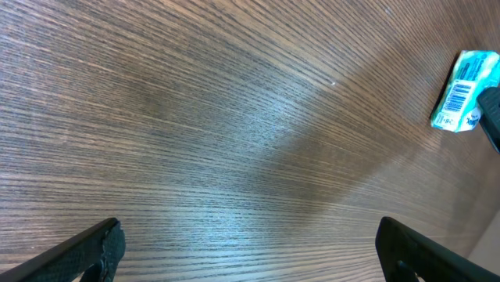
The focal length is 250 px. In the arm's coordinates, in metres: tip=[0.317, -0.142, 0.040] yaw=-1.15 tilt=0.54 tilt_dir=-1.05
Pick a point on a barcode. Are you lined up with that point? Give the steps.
Barcode: pixel (461, 90)
Where the gripper would land: (197, 168)
Gap right in the image ≈ 0.253 m
Gap up in the image ≈ 0.022 m
Image right, in the arm's axes = (cos(yaw), sin(yaw)) = (cos(-1.15), sin(-1.15)) = (0.408, -0.913)
Image up, in the arm's axes = (-sin(yaw), cos(yaw)) = (0.913, 0.408)
Move = gap right × image right + gap up × image up = 0.253 × (0.408, -0.913) + 0.022 × (0.913, 0.408) = (0.123, -0.222) m
New position = tip + move = (0.317, -0.142) + (0.123, -0.222) = (0.440, -0.364) m
Length of the move = √(0.123² + (-0.222)²) = 0.254 m
Lined up (within 0.02 m)? 0.254 ≥ 0.02, so no
